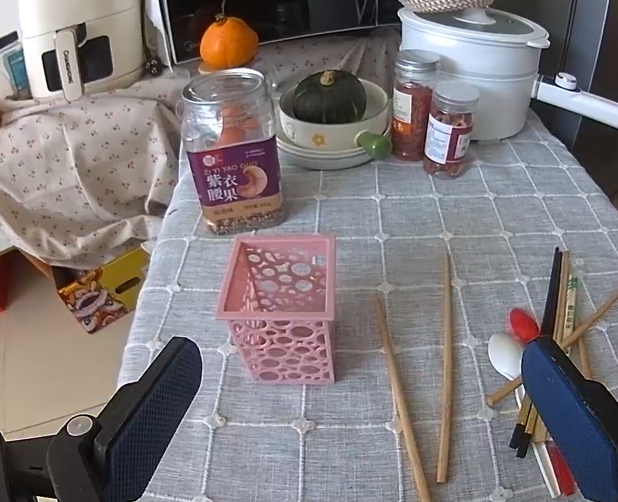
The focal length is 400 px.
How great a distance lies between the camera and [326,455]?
27.0cm

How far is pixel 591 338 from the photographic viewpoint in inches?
11.91

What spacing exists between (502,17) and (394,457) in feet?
2.128

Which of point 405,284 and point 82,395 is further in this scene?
point 82,395

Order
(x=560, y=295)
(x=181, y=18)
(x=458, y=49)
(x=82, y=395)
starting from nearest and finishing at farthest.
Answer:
(x=560, y=295)
(x=458, y=49)
(x=181, y=18)
(x=82, y=395)

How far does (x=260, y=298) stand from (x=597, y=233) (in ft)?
1.337

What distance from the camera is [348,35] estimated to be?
688 mm

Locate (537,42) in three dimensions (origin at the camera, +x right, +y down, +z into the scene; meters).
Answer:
(0.304, -0.285, 0.415)

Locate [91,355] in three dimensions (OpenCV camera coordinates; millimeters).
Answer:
(-456, 218, 712)

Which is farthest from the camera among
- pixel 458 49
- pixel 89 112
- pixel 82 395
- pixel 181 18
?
pixel 82 395

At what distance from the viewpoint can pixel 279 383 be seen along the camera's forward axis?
31.8 centimetres

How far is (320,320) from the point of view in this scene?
244 mm

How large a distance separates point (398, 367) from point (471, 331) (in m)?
0.079

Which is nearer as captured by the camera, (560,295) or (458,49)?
(560,295)

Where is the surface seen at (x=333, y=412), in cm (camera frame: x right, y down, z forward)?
(1.6, 12.9, 29.6)

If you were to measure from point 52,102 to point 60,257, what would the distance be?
0.279m

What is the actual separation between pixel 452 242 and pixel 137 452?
401 millimetres

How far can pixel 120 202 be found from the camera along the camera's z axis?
0.678 m

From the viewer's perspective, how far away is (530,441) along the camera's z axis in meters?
0.241

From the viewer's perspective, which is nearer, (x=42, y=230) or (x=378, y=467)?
(x=378, y=467)

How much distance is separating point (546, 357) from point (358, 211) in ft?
1.264

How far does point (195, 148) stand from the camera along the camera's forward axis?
370 millimetres

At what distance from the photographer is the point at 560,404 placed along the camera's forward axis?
0.077 meters
